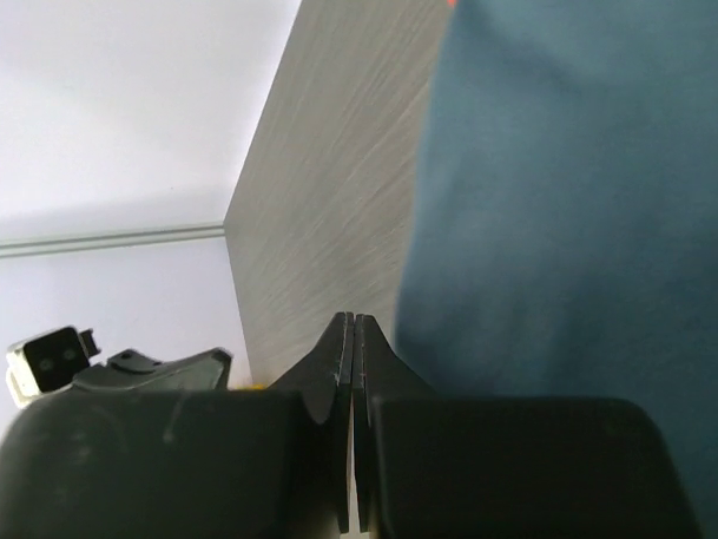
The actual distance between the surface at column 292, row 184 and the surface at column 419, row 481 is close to 54.4 cm.
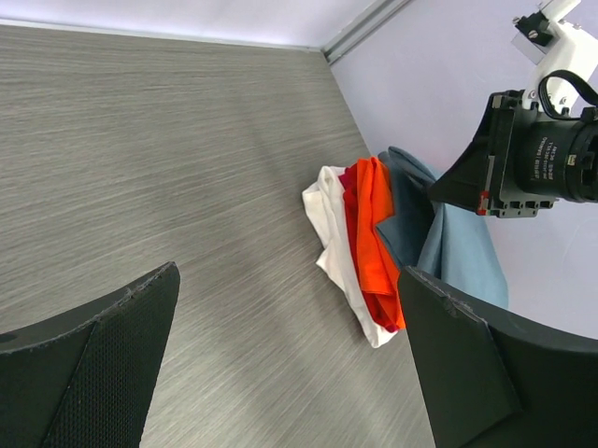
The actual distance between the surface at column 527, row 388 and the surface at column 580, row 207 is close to 57.3 cm.
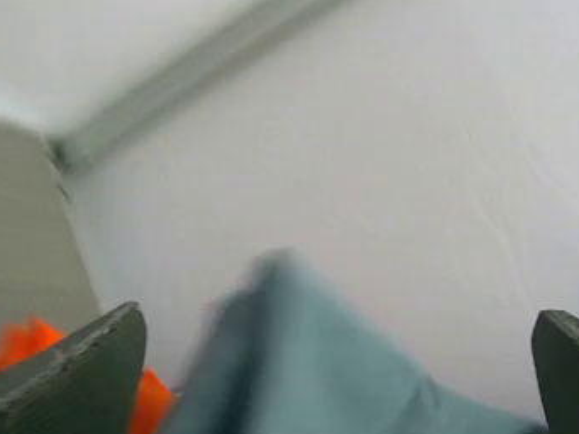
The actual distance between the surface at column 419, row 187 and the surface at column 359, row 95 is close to 8.4 cm.
